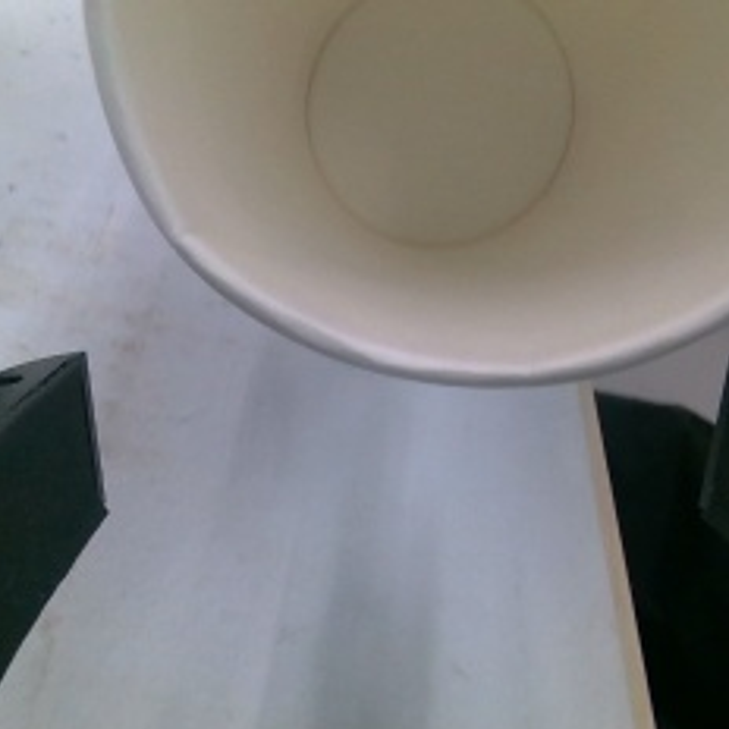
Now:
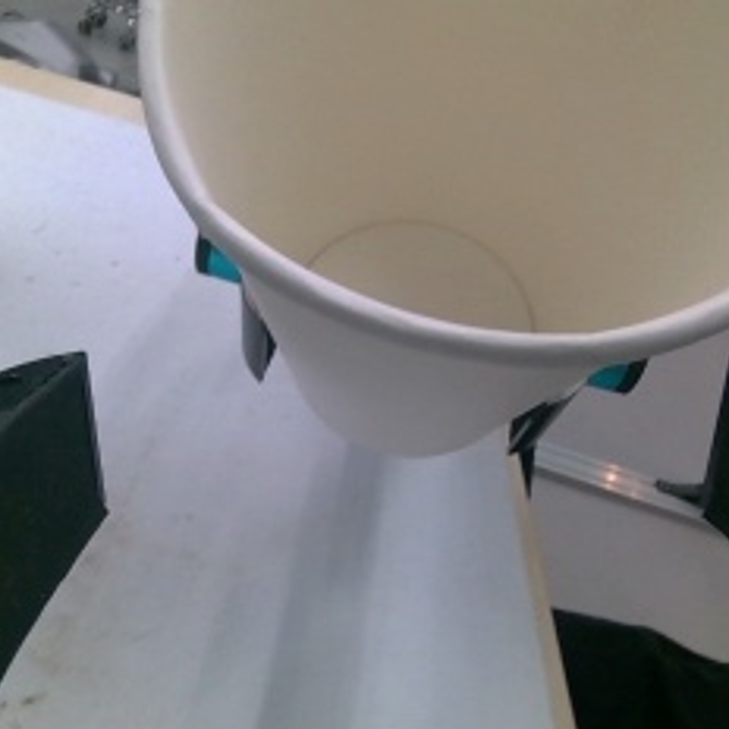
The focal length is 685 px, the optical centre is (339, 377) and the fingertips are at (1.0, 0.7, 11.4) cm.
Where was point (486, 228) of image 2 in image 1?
out of view
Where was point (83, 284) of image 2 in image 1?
[83, 56]
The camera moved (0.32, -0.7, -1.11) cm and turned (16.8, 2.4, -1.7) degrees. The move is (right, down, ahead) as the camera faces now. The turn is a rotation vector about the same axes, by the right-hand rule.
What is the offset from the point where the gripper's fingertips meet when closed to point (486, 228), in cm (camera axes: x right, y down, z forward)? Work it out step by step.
In image 1: out of view, so can't triangulate
Estimated depth ≈ 13.4 cm
Right of the camera = (x - centre x) · depth / focal length = (486 - 339) · 13.4 / 685 = 2.9 cm
Down from the camera = (y - centre y) · depth / focal length = (228 - 377) · 13.4 / 685 = -2.9 cm
Offset = (right, down, depth) - fingertips = (2.9, -2.9, 13.4) - (1.0, 0.7, 11.4) = (1.9, -3.6, 2.0) cm
Would closing now pinch that exact spot? no
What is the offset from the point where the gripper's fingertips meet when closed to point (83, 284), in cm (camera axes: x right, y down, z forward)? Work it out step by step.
In image 1: (83, 56)
Lens distortion: small, but the shift is too small to rely on once the turn is undone
Estimated depth ≈ 31.3 cm
Right of the camera = (x - centre x) · depth / focal length = (83 - 339) · 31.3 / 685 = -11.7 cm
Down from the camera = (y - centre y) · depth / focal length = (284 - 377) · 31.3 / 685 = -4.2 cm
Offset = (right, down, depth) - fingertips = (-11.7, -4.2, 31.3) - (1.0, 0.7, 11.4) = (-12.7, -4.9, 19.9) cm
Would closing now pinch that exact spot? no
